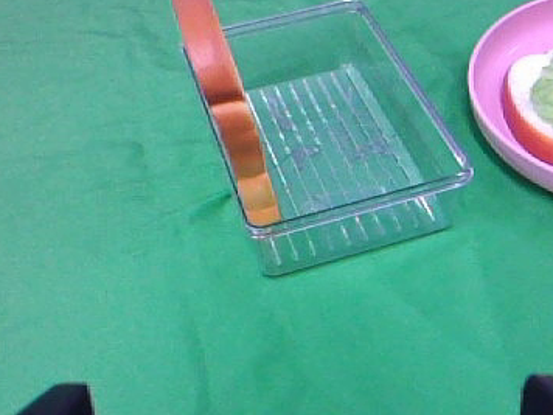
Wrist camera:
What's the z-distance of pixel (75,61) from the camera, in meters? Around 0.603 m
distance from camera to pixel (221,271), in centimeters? Around 45.3 cm
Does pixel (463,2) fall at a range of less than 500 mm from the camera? No
